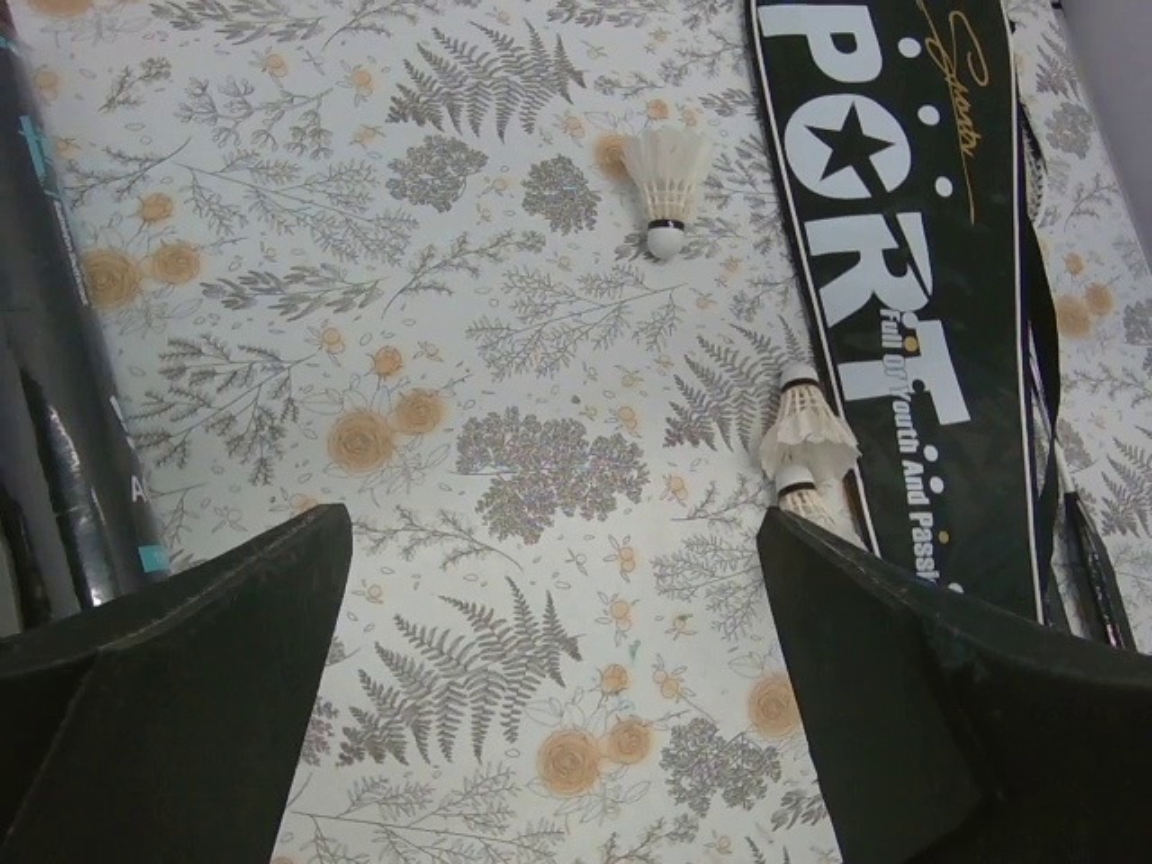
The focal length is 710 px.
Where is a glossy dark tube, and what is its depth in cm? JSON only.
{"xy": [78, 522], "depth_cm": 34.4}
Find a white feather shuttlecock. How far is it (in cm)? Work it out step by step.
Pixel: (810, 436)
Opposite edges: (779, 417), (856, 441)
Apparent span = sqrt((856 - 779)**2 + (441 - 417)**2) = 81 px
Real span ~ 5.2 cm
Distance = focal length * real span / apparent span = 710 * 5.2 / 81 = 45.6 cm
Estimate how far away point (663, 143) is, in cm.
49.0
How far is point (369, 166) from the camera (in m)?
0.48
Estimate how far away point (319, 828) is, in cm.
39.5
